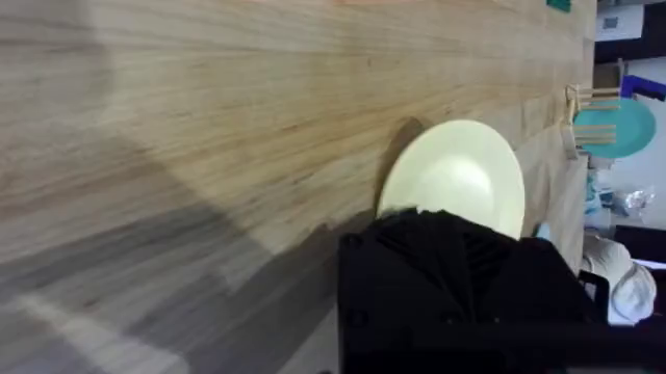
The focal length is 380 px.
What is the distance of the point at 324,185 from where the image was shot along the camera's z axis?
0.540ft

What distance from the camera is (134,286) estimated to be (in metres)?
0.104

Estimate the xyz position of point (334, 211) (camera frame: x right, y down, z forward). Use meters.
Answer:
(0.002, 0.009, 0.171)

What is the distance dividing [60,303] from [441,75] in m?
0.235

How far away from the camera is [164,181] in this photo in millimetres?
109

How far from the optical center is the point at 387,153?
0.199 m

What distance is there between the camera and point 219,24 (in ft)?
0.389

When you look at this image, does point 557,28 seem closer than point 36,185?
No

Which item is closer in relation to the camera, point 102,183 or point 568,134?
point 102,183

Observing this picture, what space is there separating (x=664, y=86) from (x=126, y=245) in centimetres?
261.2

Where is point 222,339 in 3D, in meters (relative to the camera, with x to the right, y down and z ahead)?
(-0.037, 0.050, 0.129)

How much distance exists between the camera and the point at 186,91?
11.2 centimetres

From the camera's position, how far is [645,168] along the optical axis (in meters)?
2.071

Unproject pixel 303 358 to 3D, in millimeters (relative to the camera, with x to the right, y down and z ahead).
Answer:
(-11, 72, 162)

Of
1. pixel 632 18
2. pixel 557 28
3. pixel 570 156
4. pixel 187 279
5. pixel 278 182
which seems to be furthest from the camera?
pixel 632 18

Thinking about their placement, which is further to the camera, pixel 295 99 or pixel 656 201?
pixel 656 201

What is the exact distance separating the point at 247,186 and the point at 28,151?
0.202 feet

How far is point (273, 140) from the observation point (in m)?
0.140

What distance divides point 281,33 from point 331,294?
0.113m

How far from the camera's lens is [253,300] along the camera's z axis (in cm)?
13.8

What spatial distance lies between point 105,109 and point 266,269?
0.249ft

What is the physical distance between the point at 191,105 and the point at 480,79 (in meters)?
0.263

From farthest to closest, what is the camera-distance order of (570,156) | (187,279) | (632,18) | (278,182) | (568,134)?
(632,18) > (570,156) > (568,134) > (278,182) > (187,279)
